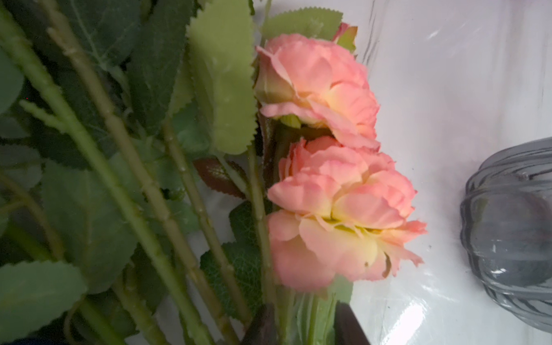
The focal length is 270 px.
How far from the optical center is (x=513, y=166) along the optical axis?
13.8 centimetres

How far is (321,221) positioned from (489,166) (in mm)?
131

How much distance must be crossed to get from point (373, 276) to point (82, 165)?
106 mm

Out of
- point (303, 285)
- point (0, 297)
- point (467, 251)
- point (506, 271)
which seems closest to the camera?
point (0, 297)

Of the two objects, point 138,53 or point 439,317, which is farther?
point 439,317

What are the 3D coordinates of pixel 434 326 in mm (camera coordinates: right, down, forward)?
(92, 84, 151)

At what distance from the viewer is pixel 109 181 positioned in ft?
0.319

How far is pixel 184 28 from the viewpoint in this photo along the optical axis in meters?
0.083

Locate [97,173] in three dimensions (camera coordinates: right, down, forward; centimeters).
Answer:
(-5.8, 0.0, 9.7)

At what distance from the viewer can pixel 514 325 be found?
0.526ft

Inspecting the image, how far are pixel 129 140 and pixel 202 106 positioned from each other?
2.3cm

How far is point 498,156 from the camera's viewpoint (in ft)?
0.505

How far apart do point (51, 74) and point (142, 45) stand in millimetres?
36

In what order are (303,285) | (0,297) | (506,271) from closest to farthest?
(0,297) < (303,285) < (506,271)

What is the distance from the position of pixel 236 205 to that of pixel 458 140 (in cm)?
15.7

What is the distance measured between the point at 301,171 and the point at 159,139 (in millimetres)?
51

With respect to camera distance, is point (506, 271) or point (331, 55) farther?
point (506, 271)

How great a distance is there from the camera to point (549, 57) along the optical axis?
21.4cm

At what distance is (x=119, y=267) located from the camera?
0.105 meters

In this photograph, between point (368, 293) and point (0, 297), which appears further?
point (368, 293)

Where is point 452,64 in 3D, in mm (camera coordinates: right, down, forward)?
(133, -76, 191)

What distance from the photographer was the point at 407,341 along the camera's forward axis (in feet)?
0.483

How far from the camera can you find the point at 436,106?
181 millimetres
